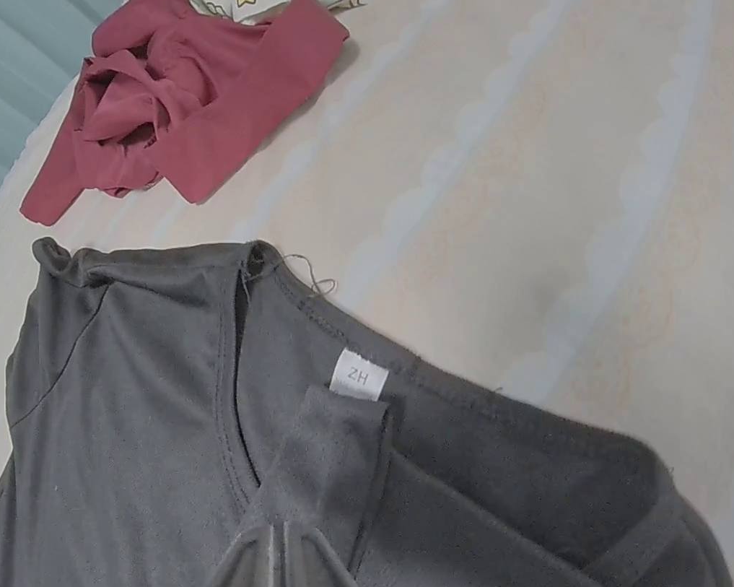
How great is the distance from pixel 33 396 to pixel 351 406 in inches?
9.78

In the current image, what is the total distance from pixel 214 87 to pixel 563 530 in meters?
0.311

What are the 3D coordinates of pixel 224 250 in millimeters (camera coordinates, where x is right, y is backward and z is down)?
(-68, -174, -22)

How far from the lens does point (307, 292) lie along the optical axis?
0.154 metres

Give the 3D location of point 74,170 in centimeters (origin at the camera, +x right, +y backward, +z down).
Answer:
(-29.0, -30.1, -13.8)

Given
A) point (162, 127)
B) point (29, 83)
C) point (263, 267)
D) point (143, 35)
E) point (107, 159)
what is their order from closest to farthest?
point (263, 267), point (162, 127), point (107, 159), point (143, 35), point (29, 83)

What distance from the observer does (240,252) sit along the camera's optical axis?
16.6 cm

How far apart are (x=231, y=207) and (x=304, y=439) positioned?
0.459 ft

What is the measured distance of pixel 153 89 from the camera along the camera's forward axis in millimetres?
200

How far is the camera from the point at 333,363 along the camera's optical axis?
13.8 cm

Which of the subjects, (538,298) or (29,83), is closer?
(538,298)

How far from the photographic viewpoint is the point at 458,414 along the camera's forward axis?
11.8cm

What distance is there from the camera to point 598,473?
94 mm

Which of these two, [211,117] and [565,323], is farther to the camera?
[211,117]

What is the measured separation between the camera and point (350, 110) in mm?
201

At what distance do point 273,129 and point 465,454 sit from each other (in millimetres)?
195

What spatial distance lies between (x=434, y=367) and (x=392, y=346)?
0.016 metres

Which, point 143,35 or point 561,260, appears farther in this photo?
point 143,35

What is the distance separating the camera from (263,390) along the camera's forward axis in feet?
0.470

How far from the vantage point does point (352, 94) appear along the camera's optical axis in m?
0.207

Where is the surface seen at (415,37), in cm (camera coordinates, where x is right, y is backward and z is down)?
(3.6, -21.1, -15.4)

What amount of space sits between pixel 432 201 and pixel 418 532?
0.404 feet

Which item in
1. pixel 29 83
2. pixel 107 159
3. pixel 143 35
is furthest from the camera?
pixel 29 83
